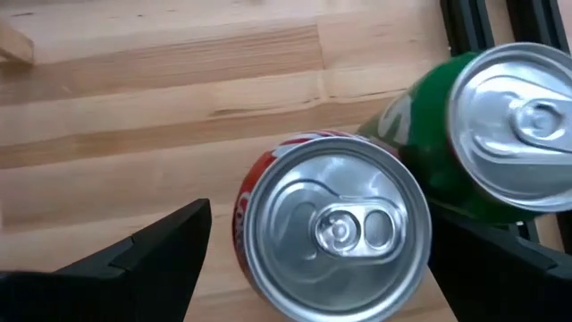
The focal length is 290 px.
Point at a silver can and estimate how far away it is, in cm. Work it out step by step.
Location: (509, 113)
Opposite edges: (509, 44), (509, 203)
Size in the image = 203 − 44 = 159 px
True size ≈ 5.0 cm
Depth = focal length × true size / size in the image = 290 × 5.0 / 159 = 9.1 cm
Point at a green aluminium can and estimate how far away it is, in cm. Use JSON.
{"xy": [474, 129], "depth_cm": 8.7}
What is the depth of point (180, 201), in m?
0.201
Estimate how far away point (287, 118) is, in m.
0.211
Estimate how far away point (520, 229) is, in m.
0.203
